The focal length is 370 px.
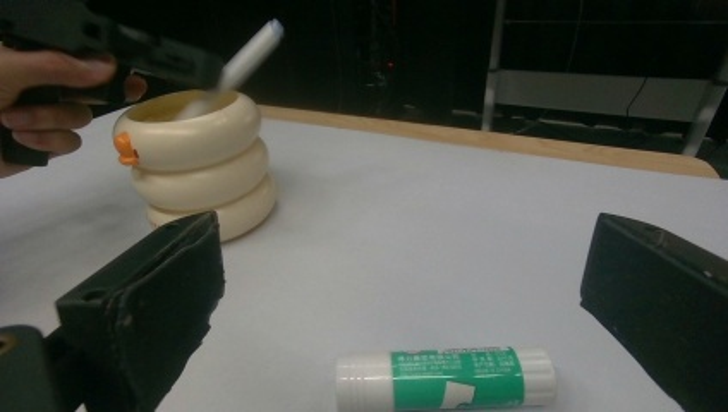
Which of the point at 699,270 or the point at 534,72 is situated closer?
the point at 699,270

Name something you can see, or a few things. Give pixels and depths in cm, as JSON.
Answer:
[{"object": "counter", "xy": [412, 225], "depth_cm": 29.6}, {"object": "green-and-white glue stick", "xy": [447, 380], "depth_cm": 16.2}]

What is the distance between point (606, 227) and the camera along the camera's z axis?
77 millimetres

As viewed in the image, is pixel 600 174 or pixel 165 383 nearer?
pixel 165 383

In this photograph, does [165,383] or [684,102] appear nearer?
[165,383]

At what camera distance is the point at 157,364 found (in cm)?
6.7

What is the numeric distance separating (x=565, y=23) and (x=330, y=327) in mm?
1711

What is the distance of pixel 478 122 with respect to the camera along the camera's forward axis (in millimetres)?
1880

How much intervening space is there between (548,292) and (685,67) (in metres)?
1.664

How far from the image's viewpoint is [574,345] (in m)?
0.197

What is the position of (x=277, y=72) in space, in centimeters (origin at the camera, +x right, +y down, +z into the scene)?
(-36.8, -56.8, 159.3)

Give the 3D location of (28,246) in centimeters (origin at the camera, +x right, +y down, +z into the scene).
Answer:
(-27.4, 3.3, 30.4)

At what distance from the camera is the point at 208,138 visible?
0.810ft

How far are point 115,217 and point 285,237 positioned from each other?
6.61 inches

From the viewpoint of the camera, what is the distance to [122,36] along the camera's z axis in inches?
9.10

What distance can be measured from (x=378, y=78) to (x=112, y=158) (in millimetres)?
1662

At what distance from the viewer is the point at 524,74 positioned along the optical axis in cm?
158.4

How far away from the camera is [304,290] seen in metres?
0.244
